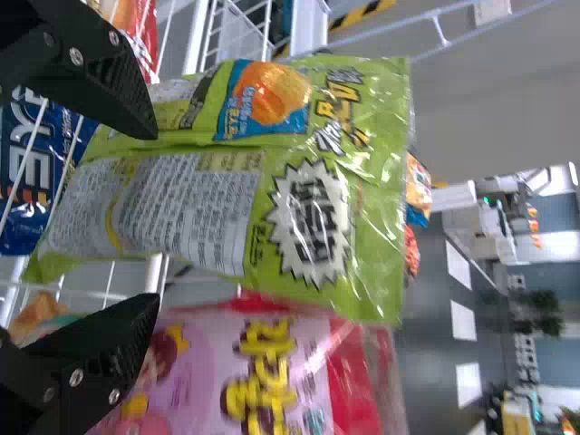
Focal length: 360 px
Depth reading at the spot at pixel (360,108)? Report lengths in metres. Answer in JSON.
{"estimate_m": 0.183}
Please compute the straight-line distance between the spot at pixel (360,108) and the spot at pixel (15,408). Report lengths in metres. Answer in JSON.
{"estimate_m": 0.173}
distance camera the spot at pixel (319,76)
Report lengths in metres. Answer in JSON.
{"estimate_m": 0.197}
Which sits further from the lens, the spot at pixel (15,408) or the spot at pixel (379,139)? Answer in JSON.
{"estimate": "spot at pixel (379,139)"}
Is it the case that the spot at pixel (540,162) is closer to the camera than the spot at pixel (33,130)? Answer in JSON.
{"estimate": false}
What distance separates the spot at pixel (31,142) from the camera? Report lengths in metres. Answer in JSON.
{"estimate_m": 0.273}
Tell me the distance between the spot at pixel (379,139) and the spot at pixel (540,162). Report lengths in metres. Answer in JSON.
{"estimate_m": 1.931}
